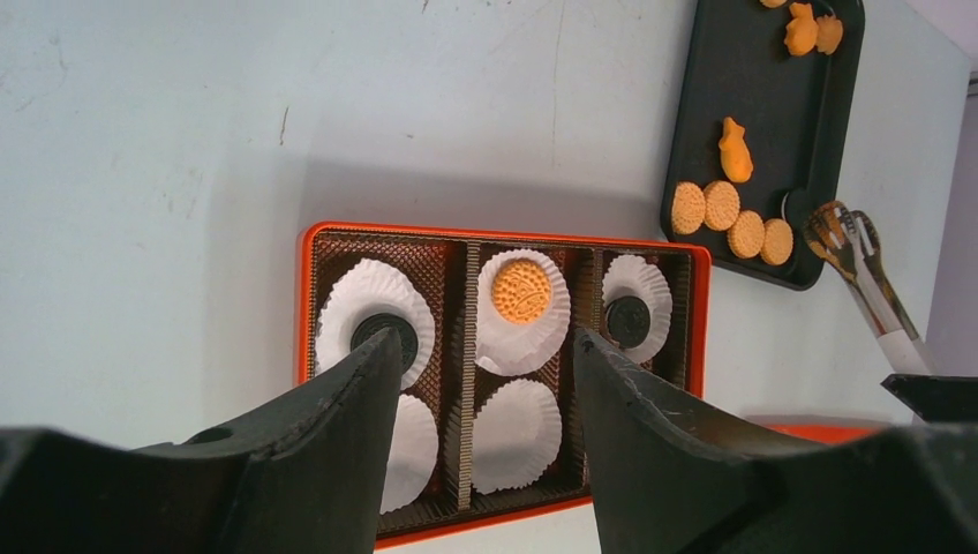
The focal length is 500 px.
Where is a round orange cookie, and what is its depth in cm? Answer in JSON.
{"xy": [520, 283], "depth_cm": 38.1}
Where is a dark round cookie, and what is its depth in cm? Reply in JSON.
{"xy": [626, 312], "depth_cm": 42.8}
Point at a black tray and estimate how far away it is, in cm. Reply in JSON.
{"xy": [779, 91], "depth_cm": 52.7}
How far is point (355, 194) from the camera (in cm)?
34.1
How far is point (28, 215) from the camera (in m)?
0.27
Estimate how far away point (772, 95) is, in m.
0.52
